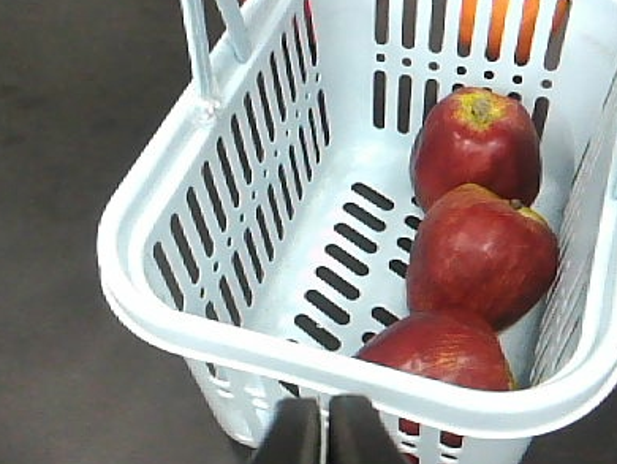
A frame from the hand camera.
Determine whether the basket at column 157, row 298 is located at a distance greater than 21 inches from the camera. No.
Determine whether pixel column 86, row 60 is located at a distance greater than 50 inches from the camera. No.
Determine whether pixel column 261, row 298 is located at a distance greater than 10 inches from the camera. Yes.
Determine whether pixel column 211, row 224 is located at a distance greater than 6 inches from the camera. Yes.
Determine whether pixel column 519, row 298 is located at a distance greater than 6.7 inches from the camera. Yes.
